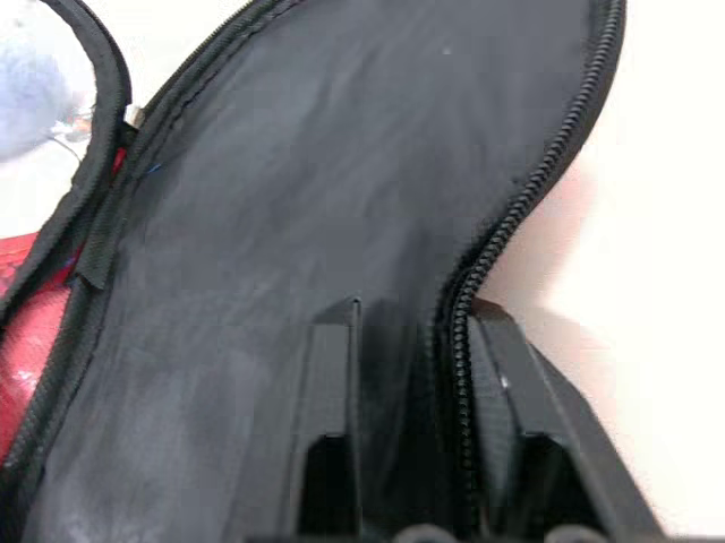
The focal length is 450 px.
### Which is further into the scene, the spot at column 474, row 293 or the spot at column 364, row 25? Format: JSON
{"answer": "spot at column 364, row 25"}

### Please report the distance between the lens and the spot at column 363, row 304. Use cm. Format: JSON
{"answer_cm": 10.2}

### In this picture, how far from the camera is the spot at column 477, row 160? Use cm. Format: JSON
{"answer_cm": 10.5}

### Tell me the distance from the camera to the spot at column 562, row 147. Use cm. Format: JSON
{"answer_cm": 8.5}

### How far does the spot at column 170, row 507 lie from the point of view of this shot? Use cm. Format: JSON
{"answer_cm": 10.2}

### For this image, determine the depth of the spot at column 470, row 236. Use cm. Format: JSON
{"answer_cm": 9.3}

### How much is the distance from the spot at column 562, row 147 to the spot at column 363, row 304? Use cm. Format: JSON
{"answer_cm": 5.2}

